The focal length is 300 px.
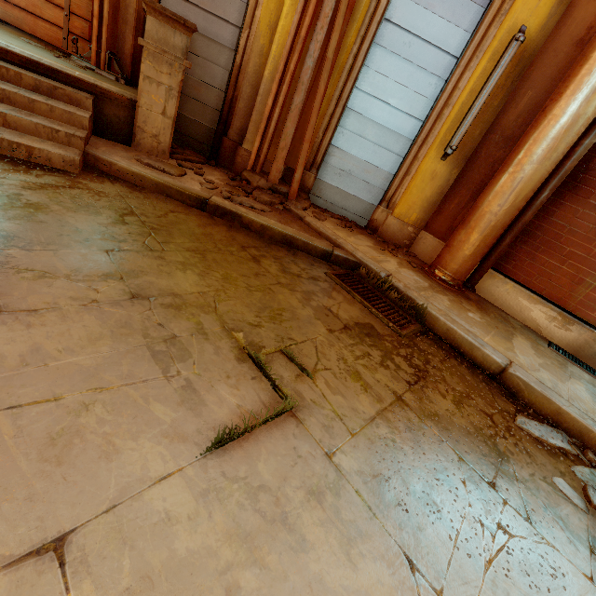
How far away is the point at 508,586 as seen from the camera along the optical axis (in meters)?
1.32

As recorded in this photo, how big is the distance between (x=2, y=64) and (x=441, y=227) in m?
5.74

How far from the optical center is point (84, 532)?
93cm

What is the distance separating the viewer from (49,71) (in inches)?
126

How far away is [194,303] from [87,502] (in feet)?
4.05

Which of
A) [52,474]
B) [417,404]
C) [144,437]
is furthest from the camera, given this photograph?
[417,404]

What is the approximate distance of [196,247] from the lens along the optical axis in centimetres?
269

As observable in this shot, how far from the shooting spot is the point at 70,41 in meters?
4.32

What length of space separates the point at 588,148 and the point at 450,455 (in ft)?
13.6

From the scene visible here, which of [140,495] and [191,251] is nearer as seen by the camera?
[140,495]

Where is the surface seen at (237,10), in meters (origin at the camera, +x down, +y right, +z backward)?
(-4.04, -0.84, -4.19)

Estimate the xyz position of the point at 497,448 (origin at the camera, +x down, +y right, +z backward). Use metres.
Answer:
(1.05, 1.39, -2.08)

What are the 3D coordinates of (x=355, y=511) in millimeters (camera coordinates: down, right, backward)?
(946, 254, -1319)

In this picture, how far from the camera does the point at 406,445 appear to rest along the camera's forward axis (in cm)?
176

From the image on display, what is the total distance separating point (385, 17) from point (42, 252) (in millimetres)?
5012

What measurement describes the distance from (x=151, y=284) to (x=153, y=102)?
9.58 feet

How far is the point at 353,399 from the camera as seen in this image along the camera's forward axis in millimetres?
1901

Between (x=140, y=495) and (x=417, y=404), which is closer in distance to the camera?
(x=140, y=495)

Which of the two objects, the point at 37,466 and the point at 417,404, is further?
the point at 417,404

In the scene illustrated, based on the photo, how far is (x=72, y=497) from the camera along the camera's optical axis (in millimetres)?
982

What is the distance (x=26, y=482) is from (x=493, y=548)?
1.98m

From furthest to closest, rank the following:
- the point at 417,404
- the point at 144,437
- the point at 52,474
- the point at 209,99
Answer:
1. the point at 209,99
2. the point at 417,404
3. the point at 144,437
4. the point at 52,474

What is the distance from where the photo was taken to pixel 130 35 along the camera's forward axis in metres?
4.29
